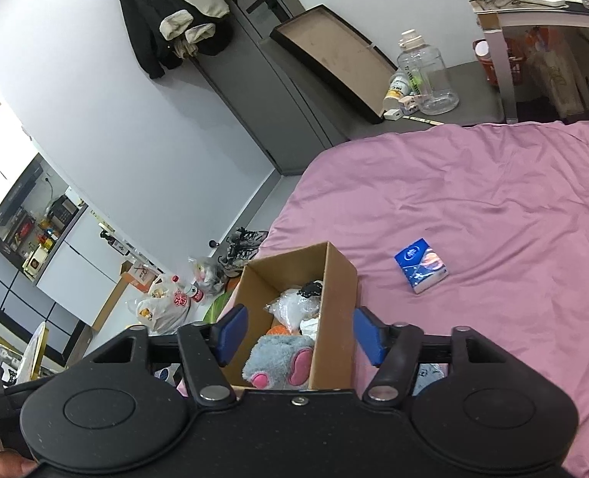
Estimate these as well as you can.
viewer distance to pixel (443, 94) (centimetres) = 58.2
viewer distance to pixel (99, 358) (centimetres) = 6.5
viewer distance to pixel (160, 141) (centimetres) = 128.4
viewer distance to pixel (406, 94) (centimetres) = 72.1
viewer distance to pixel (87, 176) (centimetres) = 105.2
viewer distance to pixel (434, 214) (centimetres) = 39.9
